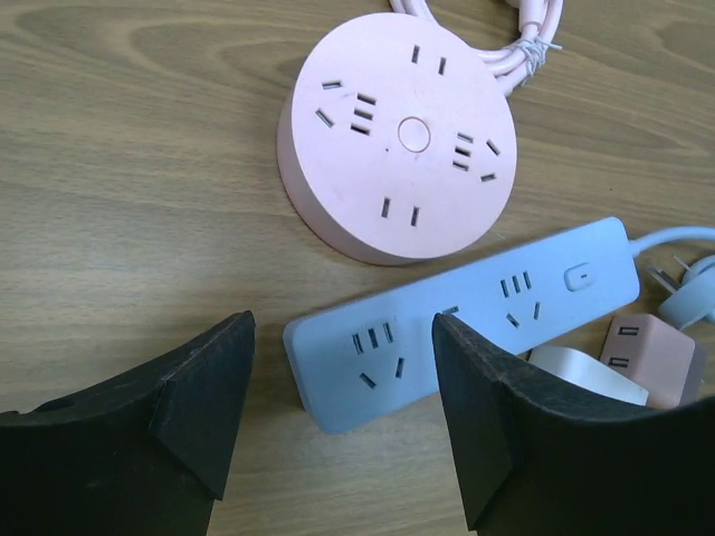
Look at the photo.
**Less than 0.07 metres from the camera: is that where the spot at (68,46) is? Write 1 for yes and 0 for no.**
0

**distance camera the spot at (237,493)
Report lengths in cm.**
16.9 centimetres

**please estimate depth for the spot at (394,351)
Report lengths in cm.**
16.6 centimetres

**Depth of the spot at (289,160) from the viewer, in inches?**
6.5 inches

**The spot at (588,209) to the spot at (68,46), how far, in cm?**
25.4 centimetres

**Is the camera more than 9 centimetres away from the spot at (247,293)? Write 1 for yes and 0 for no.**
1

